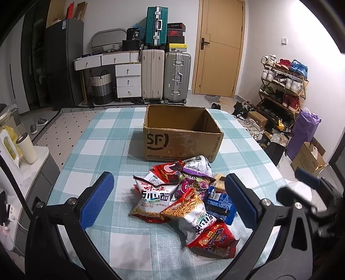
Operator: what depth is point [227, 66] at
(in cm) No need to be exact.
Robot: 232
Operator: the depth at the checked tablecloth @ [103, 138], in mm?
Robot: 454
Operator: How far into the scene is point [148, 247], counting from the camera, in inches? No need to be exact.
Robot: 8
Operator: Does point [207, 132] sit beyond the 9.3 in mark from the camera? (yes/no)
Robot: yes
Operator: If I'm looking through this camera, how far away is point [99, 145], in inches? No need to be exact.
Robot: 17
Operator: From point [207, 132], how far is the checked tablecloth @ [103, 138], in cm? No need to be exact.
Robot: 37
